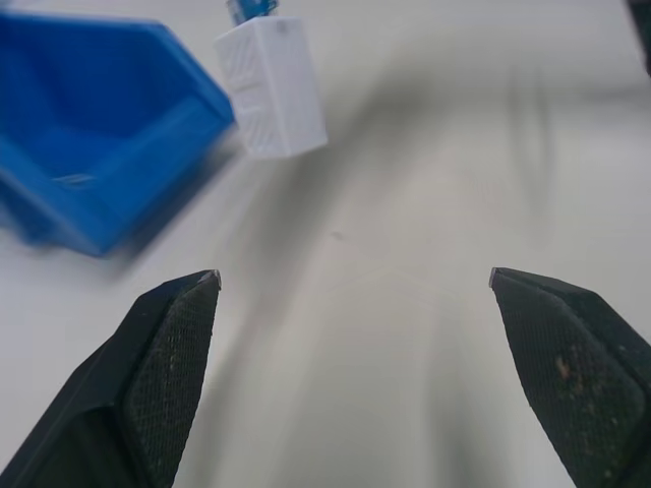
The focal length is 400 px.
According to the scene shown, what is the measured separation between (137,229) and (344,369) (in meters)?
0.141

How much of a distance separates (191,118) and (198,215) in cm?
5.3

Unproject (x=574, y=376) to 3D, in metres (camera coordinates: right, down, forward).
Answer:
(0.044, 0.023, 0.070)

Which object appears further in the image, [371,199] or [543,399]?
[371,199]

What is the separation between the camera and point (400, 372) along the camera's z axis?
0.487 ft

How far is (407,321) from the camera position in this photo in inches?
6.46

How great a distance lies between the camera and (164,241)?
213mm

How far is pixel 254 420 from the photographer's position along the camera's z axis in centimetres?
14.0

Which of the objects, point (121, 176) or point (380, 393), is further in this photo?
point (121, 176)

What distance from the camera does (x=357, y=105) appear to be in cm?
30.0

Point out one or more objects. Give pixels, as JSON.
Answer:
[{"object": "white coupler", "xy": [271, 85]}]

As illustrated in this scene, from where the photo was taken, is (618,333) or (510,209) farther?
(510,209)

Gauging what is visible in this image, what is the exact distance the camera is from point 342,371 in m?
0.152

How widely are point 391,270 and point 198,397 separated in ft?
0.390

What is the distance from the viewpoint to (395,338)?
0.523 ft

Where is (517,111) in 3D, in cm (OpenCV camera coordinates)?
(13.6, -9.6, 28.3)

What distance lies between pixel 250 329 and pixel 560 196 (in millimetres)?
180

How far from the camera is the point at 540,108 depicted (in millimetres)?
285
